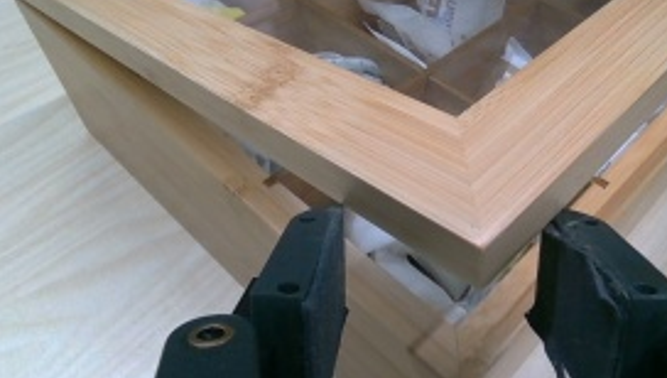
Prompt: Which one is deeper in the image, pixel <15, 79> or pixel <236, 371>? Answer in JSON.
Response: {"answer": "pixel <15, 79>"}

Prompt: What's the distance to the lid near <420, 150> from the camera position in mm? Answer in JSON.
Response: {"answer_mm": 95}

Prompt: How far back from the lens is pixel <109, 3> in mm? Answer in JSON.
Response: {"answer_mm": 186}

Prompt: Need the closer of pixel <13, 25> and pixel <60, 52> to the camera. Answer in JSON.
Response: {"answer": "pixel <60, 52>"}

